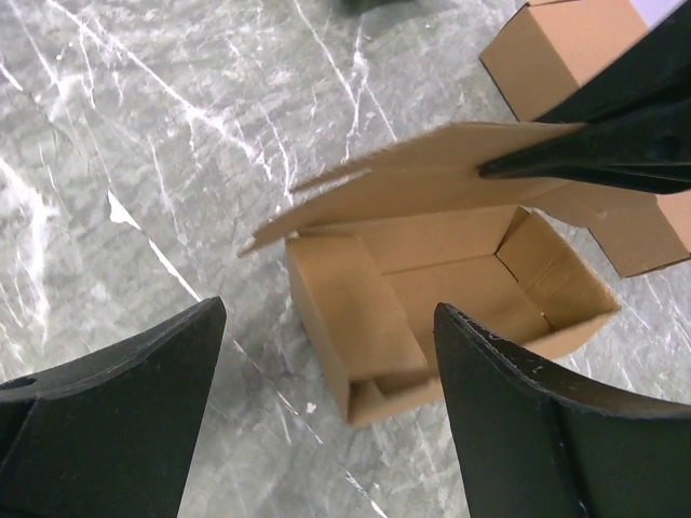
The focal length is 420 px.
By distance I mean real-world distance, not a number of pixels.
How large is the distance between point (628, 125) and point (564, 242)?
0.17 metres

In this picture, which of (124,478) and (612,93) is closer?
(124,478)

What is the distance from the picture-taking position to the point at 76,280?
0.23 meters

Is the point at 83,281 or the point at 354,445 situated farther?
the point at 354,445

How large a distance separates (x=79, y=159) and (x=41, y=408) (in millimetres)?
235

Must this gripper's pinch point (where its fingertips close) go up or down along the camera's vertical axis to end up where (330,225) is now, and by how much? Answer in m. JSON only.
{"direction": "up", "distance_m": 0.038}

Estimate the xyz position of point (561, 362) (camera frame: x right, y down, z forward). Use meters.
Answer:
(0.174, 0.080, 0.335)

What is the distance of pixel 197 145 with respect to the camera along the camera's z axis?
28.0 cm

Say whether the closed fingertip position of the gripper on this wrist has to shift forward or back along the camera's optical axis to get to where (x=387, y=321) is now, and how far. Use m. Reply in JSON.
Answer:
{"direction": "forward", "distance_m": 0.062}

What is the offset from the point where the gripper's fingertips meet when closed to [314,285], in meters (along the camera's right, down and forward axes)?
(-0.009, -0.006, 0.062)

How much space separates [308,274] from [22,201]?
16.6 cm

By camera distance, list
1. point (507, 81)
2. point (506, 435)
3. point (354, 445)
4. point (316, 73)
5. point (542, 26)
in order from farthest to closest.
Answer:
1. point (507, 81)
2. point (542, 26)
3. point (316, 73)
4. point (354, 445)
5. point (506, 435)

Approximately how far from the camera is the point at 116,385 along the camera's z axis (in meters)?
0.08

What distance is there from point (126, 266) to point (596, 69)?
0.42 meters

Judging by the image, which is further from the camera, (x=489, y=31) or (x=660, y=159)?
(x=489, y=31)

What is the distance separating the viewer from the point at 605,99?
132mm

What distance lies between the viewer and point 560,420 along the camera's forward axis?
62 millimetres

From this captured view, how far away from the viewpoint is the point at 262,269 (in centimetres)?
26.9

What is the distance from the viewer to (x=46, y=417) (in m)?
0.06

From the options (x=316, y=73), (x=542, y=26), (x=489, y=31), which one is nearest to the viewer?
(x=316, y=73)

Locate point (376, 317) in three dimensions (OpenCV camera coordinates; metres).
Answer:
(0.016, 0.028, 0.210)

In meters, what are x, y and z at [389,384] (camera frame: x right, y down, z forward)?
(0.022, 0.059, 0.204)

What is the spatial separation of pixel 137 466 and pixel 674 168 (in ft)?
0.60

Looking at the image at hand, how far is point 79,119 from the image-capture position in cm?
25.7

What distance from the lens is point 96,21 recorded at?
0.928 feet

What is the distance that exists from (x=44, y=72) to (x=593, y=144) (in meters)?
0.30

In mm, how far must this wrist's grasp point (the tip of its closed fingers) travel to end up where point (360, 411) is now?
76
